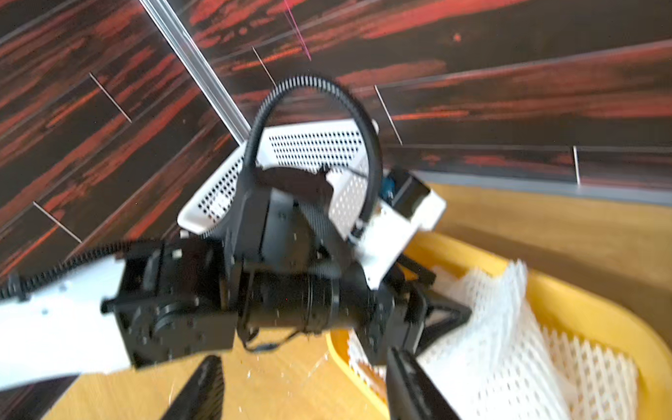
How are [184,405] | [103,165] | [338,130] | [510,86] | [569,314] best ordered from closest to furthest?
[184,405]
[569,314]
[510,86]
[338,130]
[103,165]

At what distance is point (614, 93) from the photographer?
33.9cm

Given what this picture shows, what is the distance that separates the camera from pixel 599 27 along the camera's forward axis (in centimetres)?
30.4

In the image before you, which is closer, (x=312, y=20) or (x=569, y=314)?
(x=569, y=314)

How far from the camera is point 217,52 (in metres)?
0.665

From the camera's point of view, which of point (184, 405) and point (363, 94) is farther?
point (363, 94)

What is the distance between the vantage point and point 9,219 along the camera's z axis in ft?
1.785

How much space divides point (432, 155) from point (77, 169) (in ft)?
2.227

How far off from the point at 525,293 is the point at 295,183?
0.687ft

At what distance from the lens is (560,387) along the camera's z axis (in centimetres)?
26.3

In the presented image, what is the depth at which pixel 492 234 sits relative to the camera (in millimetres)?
427

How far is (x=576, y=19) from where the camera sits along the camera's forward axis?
0.306 metres

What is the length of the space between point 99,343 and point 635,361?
0.359m

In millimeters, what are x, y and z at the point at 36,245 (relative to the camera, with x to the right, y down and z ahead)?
(-583, 64, 582)

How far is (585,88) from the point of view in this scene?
0.349 m

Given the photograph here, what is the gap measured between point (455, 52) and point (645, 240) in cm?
25.3

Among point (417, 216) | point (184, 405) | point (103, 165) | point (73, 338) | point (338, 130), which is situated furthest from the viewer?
point (103, 165)

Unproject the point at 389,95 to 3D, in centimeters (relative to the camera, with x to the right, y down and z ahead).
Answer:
(7.8, -15.9, 48.8)

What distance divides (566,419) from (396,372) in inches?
8.72

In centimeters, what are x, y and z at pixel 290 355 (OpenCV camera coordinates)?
(-6.1, 17.3, 43.7)

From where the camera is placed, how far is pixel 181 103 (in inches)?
29.04

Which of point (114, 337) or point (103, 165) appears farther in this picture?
point (103, 165)

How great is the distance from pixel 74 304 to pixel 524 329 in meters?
0.322
